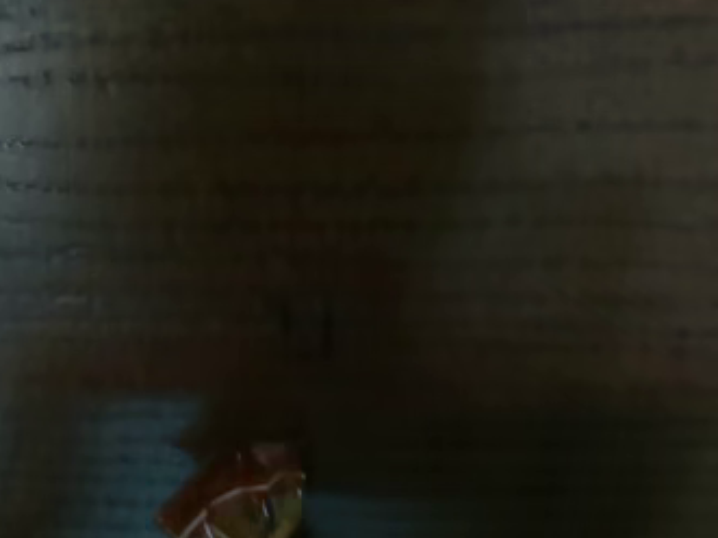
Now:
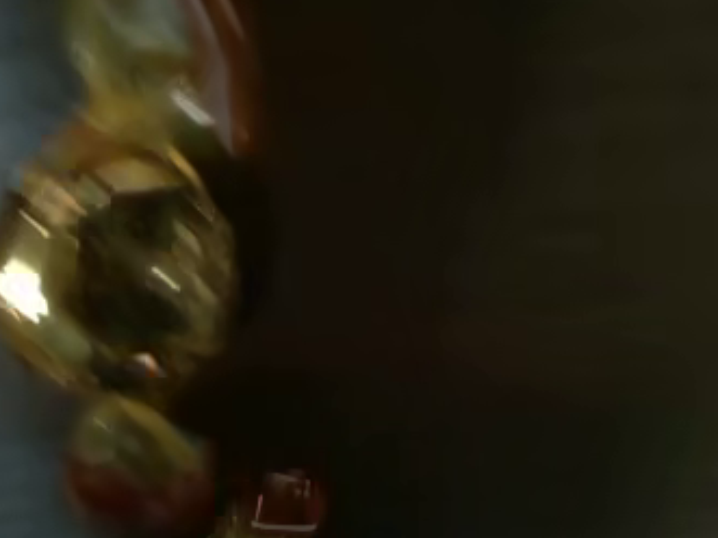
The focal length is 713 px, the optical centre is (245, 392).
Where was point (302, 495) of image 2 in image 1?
moved
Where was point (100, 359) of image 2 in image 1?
moved
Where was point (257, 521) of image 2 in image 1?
moved
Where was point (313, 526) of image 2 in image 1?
moved
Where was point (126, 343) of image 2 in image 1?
moved
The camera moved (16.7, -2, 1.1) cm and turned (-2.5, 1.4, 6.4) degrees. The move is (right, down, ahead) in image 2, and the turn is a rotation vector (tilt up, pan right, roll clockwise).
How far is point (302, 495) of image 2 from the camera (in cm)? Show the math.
In image 1: it moved, so can't triangulate
Depth by eye ≈ 8.0 cm
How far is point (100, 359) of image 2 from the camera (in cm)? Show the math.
In image 1: it moved, so can't triangulate
Depth by eye ≈ 6.2 cm
